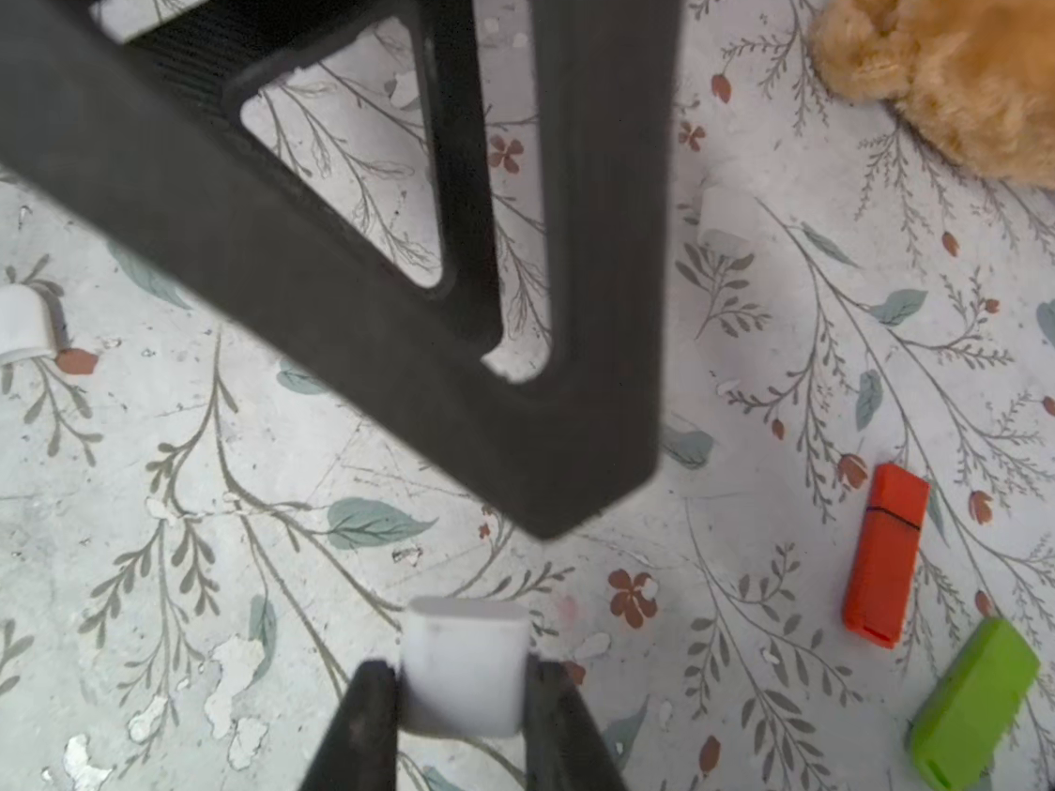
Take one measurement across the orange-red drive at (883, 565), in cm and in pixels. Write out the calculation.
Actual size ≈ 5.6 cm
Endpoints: (868, 640), (903, 469)
Size in the image = √((903 − 868)² + (640 − 469)²) = 175 px
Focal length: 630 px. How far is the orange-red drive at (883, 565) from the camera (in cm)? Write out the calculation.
Depth = focal length × actual size / size in the image = 630 × 5.6 / 175 = 20.2 cm
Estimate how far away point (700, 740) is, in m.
0.193
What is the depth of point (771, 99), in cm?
25.5
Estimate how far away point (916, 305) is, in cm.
24.6
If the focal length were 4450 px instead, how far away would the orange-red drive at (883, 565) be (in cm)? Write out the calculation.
Depth = focal length × actual size / size in the image = 4450 × 5.6 / 175 = 142.4 cm
